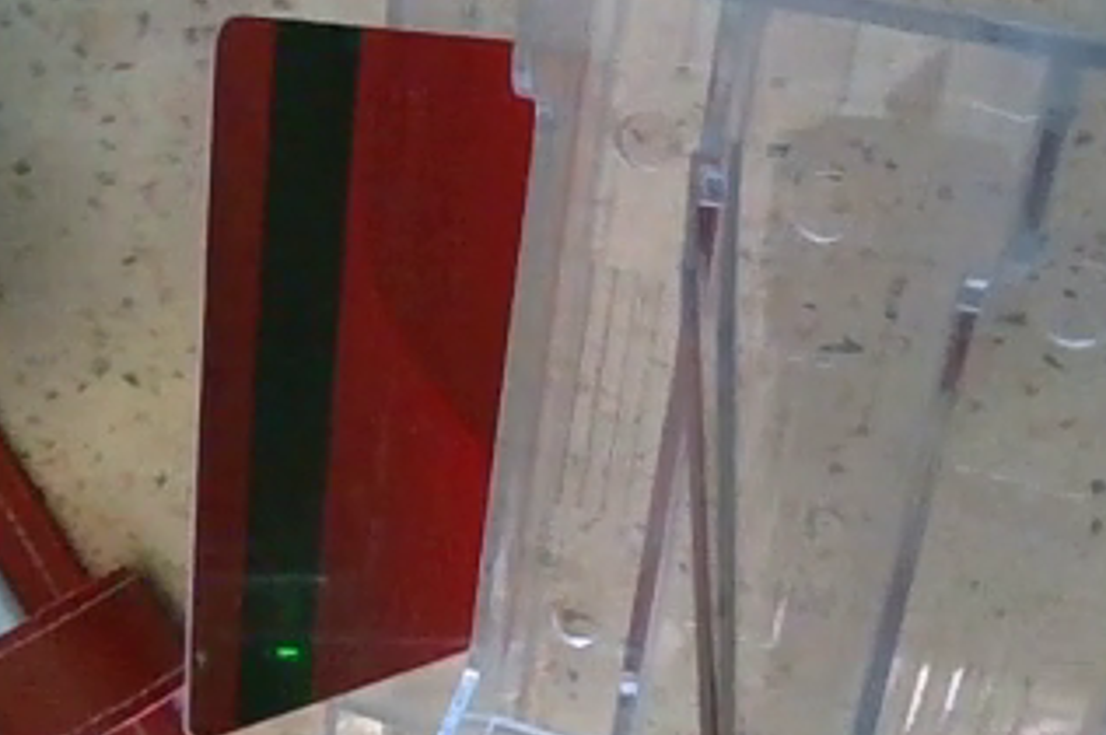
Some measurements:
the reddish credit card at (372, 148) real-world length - 82 mm
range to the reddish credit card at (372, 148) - 154 mm
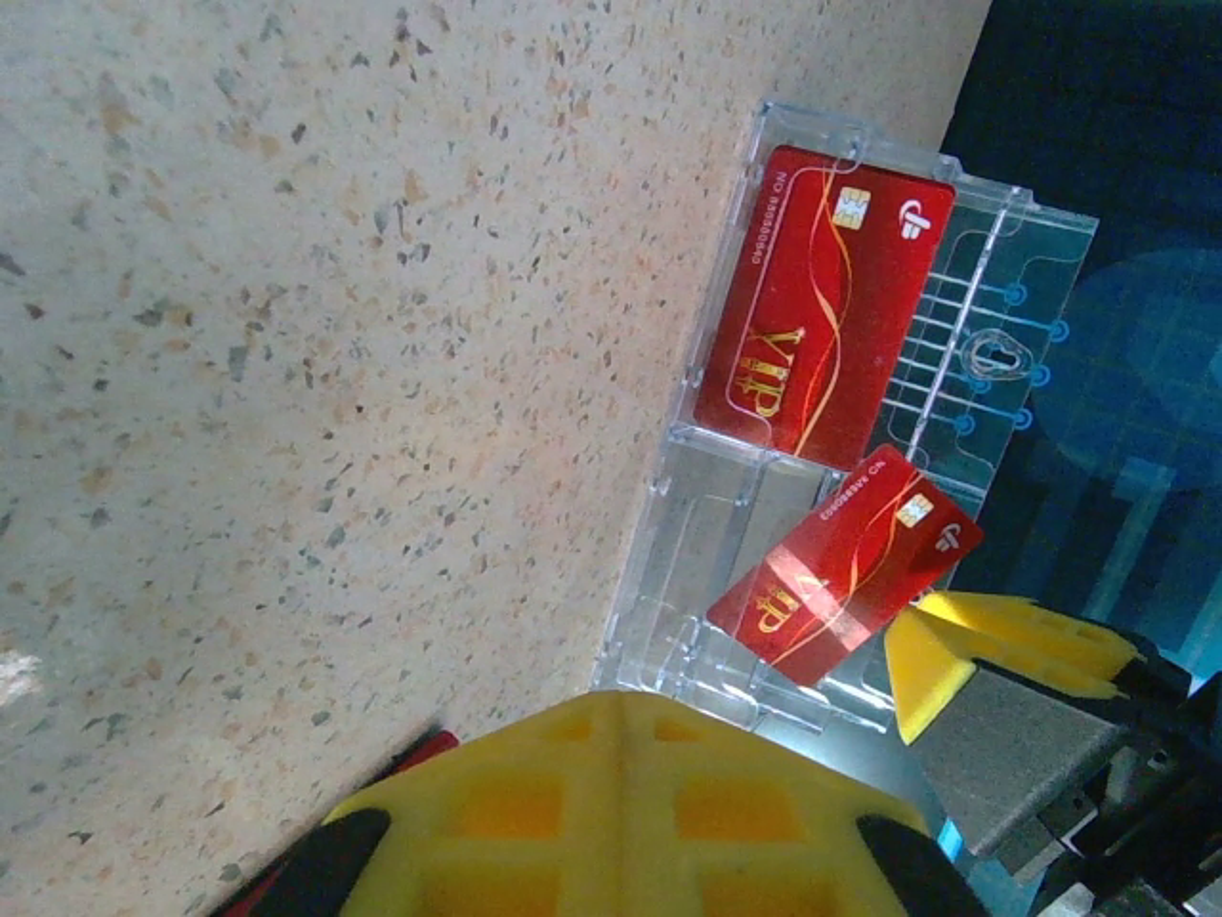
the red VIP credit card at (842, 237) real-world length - 85 mm
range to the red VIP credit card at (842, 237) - 216 mm
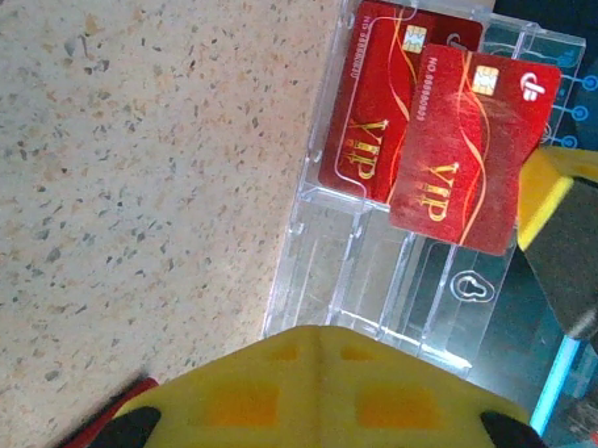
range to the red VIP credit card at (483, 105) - 210 mm
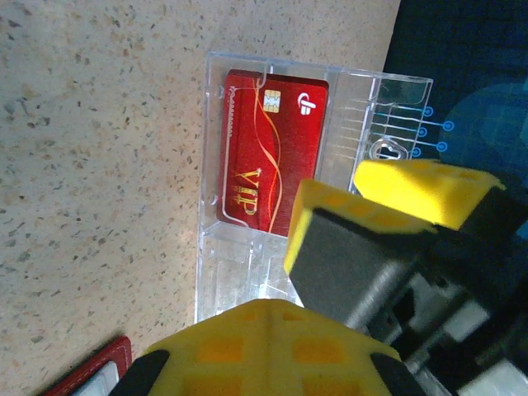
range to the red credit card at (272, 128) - 173 mm
